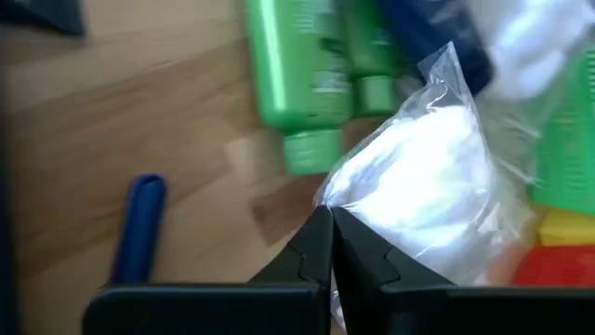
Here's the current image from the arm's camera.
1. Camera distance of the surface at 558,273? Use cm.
21.6
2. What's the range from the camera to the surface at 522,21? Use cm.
13.0
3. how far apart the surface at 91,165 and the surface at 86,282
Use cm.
3.5
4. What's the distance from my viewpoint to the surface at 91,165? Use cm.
9.0
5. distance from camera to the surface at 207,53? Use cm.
11.4
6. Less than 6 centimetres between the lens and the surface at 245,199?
No
